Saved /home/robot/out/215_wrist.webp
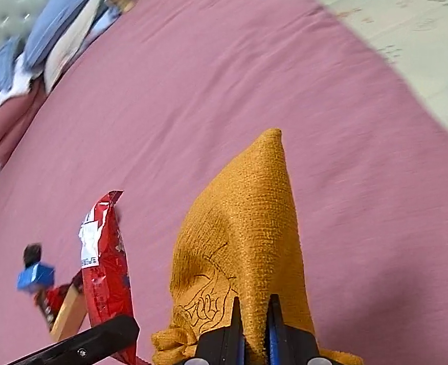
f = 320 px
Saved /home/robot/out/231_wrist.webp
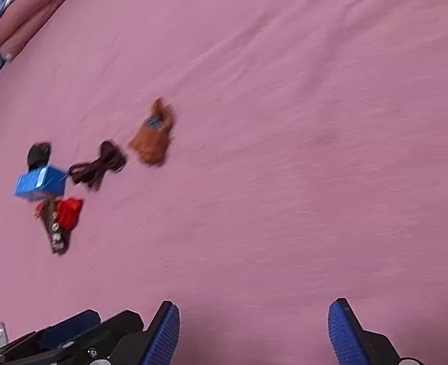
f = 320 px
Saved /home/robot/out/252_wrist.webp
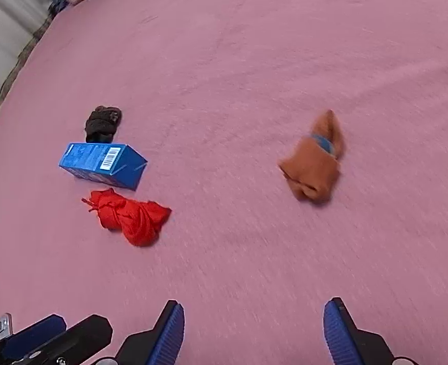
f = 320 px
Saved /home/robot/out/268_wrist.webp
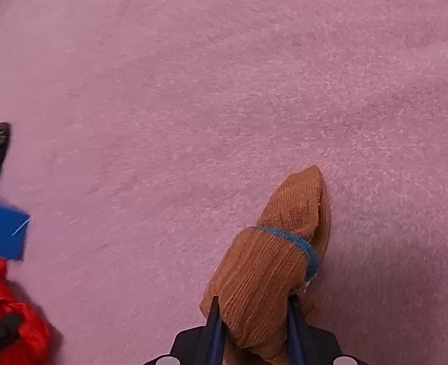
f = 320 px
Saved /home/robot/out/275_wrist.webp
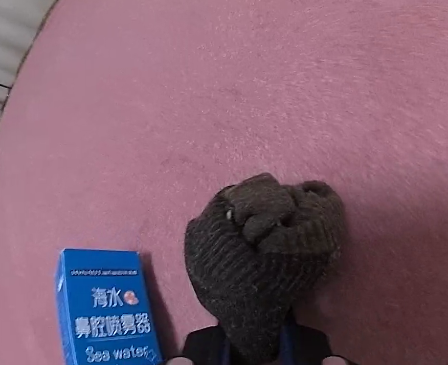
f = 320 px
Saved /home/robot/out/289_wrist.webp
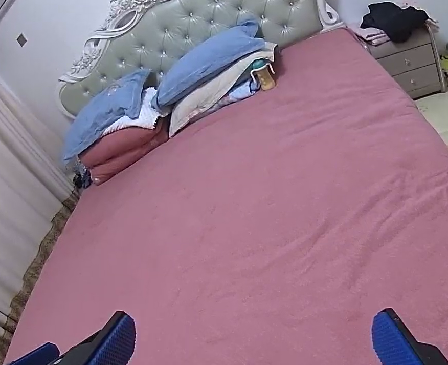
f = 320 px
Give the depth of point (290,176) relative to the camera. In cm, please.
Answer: 85.2 centimetres
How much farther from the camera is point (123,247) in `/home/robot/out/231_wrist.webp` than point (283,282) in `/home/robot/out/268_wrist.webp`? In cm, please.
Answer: 29.3 centimetres
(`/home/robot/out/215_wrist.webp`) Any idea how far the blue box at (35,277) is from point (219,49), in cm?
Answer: 61.8 centimetres
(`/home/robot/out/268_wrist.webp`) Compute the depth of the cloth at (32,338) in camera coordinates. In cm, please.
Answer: 18.8 centimetres
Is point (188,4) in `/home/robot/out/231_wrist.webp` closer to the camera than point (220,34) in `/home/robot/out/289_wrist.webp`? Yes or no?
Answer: yes
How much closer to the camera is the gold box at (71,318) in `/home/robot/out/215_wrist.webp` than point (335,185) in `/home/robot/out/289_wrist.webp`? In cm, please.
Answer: 24.3 centimetres
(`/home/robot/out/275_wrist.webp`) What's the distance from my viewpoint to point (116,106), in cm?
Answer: 28.9 centimetres
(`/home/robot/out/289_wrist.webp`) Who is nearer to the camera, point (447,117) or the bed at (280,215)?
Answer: the bed at (280,215)
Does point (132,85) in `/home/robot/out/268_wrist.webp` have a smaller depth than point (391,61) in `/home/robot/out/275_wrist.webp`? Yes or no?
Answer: no
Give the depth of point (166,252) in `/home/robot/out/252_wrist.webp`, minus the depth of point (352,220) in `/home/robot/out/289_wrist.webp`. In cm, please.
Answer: -27.1 centimetres
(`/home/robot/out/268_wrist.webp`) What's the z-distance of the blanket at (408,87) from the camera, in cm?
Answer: 14.7 centimetres
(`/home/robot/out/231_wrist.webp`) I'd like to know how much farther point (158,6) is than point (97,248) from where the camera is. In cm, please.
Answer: 16.1 centimetres
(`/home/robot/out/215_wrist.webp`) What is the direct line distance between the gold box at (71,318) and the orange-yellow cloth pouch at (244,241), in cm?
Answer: 52.8 centimetres
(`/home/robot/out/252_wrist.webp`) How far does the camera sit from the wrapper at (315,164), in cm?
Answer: 27.1 centimetres
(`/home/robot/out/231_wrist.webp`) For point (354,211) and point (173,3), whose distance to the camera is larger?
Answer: point (173,3)
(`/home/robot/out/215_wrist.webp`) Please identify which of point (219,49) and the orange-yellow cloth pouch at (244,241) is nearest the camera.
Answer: the orange-yellow cloth pouch at (244,241)
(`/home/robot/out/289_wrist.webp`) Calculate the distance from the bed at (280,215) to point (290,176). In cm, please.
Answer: 14.3 centimetres
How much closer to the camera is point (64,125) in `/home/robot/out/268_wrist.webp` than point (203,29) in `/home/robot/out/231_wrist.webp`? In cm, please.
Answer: 21.0 centimetres
